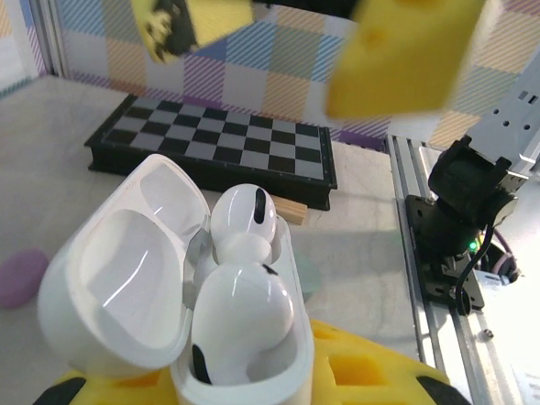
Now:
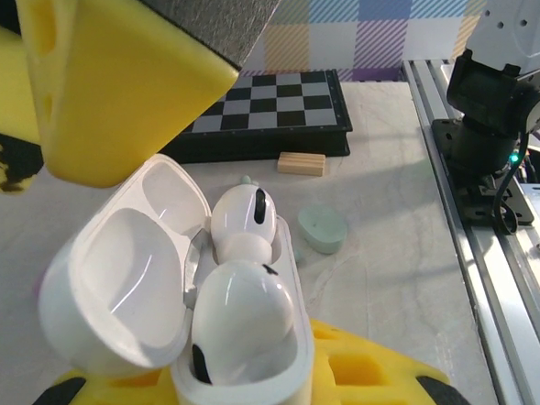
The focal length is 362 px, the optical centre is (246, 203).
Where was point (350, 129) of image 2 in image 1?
[335, 187]
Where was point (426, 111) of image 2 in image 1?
[402, 185]
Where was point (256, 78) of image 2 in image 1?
[253, 118]
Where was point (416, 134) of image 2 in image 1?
[391, 204]
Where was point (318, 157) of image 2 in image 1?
[301, 206]
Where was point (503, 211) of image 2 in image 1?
[461, 292]
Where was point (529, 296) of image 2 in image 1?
[473, 377]
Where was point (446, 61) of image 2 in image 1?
[423, 144]
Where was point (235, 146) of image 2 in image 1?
[223, 178]
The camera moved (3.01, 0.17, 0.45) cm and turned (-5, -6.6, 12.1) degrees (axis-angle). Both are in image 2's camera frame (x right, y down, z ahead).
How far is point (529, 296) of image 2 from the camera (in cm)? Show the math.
Same point in image 1: (473, 377)
Lens distortion: small
Without the rotation = (473, 377) rotated by (5, 6.6, -12.1) degrees = (558, 295)
Shift in x = 558 - 529 = 29 px
Pixels from centre = 558 - 246 = 312 px
Depth = (focal length * move right - pixels from centre * move ahead) / shift = (362 * 3.01 - 312 * 0.45) / 29 = (1089.62 - 140.4) / 29 = 949.22 / 29 = 32.7 cm
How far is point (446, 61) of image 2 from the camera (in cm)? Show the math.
Same point in image 1: (423, 144)
Lens distortion: small
Without the rotation = (423, 144) rotated by (5, 6.6, -12.1) degrees = (461, 62)
Shift in x = 461 - 446 = 15 px
Pixels from centre = 461 - 246 = 215 px
Depth = (focal length * move right - pixels from centre * move ahead) / shift = (362 * 3.01 - 215 * 0.45) / 15 = (1089.62 - 96.75) / 15 = 992.87 / 15 = 66.2 cm
